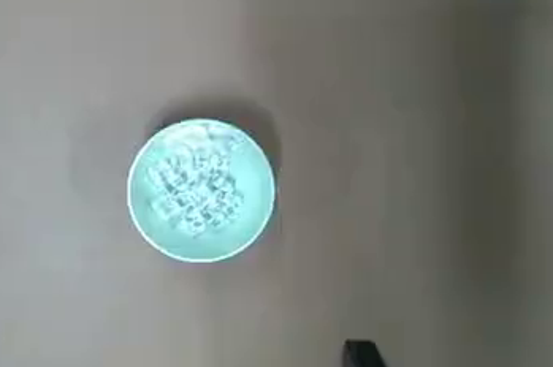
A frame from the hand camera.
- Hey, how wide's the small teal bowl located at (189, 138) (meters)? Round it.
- 0.14 meters, roughly.
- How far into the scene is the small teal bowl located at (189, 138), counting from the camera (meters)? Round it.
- 0.59 meters or so.
